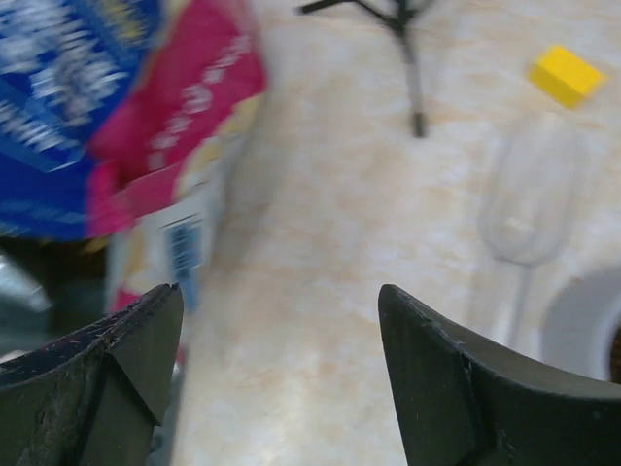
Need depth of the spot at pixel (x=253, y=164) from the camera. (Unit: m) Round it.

0.41 m.

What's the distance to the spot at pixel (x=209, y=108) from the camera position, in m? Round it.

0.33 m.

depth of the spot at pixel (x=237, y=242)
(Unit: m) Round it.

0.39 m.

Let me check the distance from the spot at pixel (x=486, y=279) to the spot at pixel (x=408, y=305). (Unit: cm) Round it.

25 cm.

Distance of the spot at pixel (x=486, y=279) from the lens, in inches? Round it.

14 in.

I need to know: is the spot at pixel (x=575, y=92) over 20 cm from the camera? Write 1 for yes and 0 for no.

1

